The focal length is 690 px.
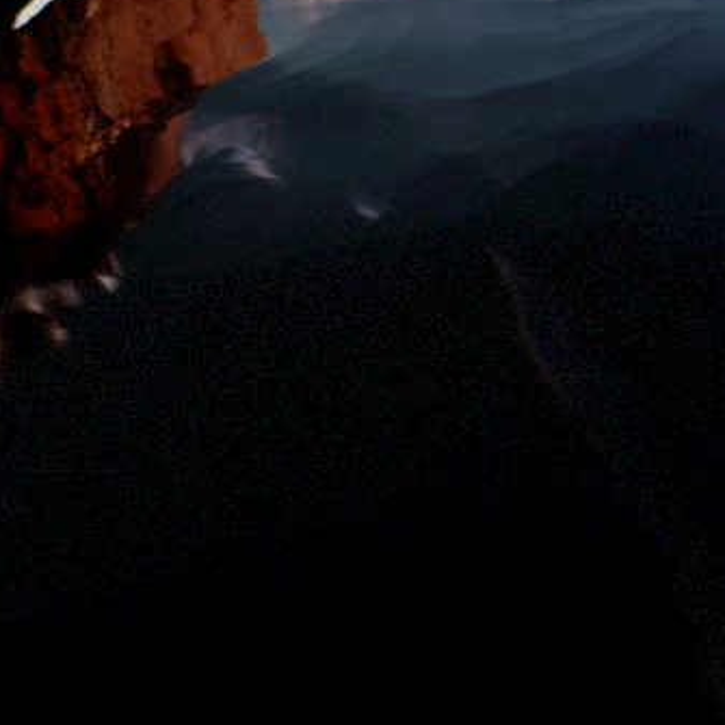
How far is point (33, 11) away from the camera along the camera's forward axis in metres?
22.3

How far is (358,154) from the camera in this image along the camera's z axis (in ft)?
44.0

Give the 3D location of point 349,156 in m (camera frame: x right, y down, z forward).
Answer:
(-0.27, -4.18, 13.41)

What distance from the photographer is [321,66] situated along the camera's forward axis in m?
16.4

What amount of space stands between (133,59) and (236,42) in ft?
9.41

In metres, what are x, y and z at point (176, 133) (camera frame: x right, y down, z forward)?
(-4.14, -5.19, 15.08)

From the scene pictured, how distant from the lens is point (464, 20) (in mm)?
17166

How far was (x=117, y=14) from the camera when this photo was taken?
2116cm

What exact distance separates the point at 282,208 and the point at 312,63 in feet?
20.3

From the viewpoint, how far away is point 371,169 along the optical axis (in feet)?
42.6

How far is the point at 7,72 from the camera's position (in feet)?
61.9

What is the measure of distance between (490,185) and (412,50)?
6397 millimetres

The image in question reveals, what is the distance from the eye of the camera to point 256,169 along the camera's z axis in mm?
13604

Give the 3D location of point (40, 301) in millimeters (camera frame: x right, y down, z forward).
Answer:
(-5287, -1117, 11815)

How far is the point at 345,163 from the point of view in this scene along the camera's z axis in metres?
13.3

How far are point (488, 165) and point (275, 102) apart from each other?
19.0ft

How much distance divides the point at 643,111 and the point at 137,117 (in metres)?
11.3
